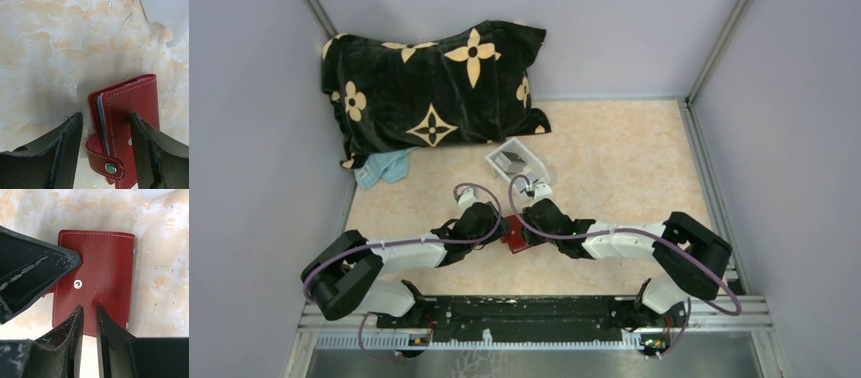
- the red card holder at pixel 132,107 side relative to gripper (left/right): Right.
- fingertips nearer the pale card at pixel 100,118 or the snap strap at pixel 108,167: The pale card.
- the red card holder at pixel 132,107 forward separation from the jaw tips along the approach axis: 0.3 in.
